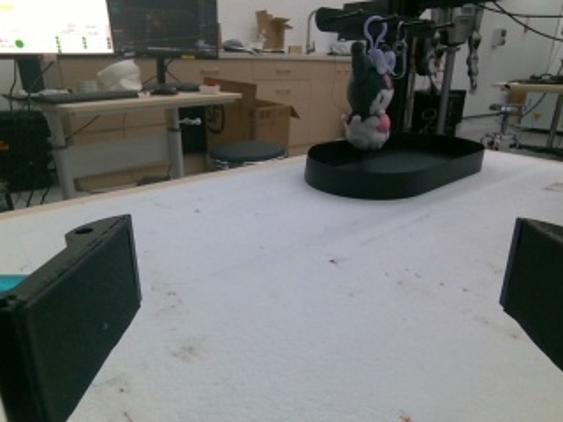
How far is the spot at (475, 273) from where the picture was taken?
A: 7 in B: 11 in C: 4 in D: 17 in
B
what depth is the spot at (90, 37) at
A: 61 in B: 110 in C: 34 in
A
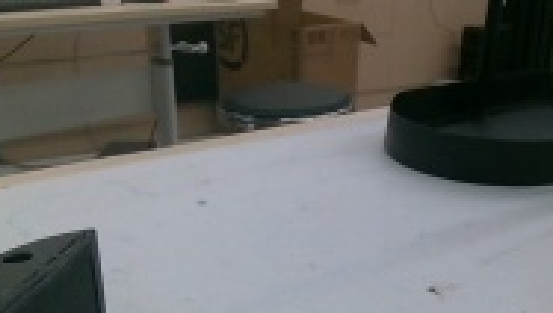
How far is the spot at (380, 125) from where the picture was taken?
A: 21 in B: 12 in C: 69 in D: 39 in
A
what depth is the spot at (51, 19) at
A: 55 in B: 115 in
A
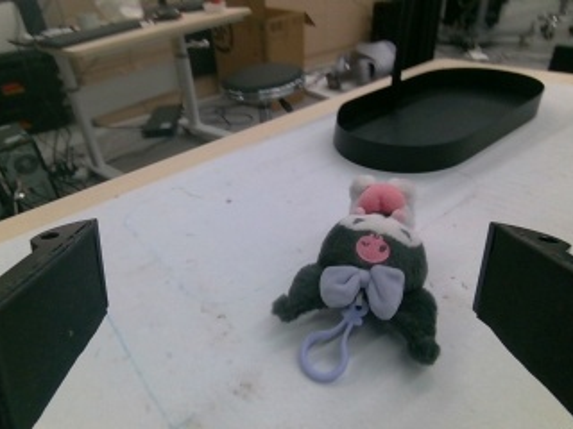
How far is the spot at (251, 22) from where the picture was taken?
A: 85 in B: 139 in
A
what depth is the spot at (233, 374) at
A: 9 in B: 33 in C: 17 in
A
